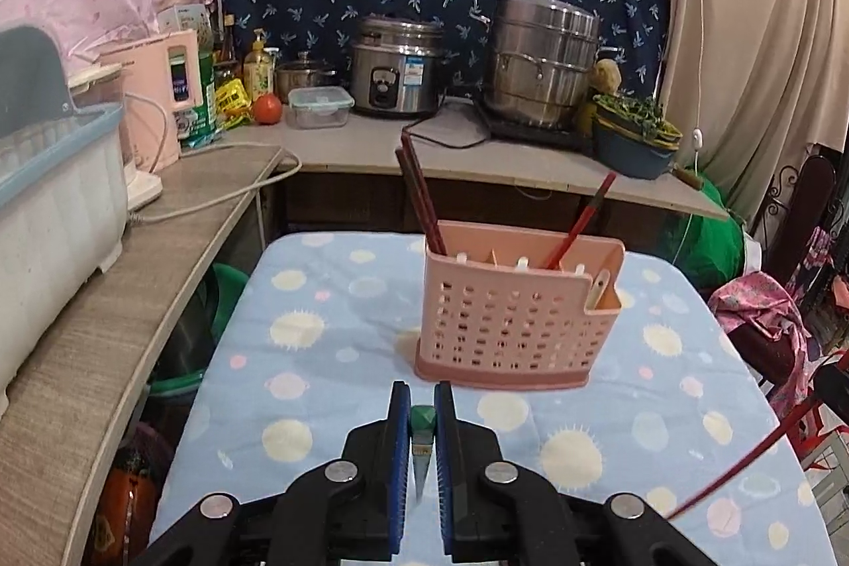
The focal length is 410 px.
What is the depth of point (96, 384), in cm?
26.6
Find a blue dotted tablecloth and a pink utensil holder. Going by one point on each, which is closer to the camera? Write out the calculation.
Blue dotted tablecloth: at (315, 360), depth ≈ 40.8 cm
Pink utensil holder: at (514, 314), depth ≈ 34.1 cm
Compare the depths: 34.1 < 40.8
Closer to the camera: pink utensil holder
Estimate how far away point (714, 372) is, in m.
0.423
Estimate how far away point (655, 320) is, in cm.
49.9
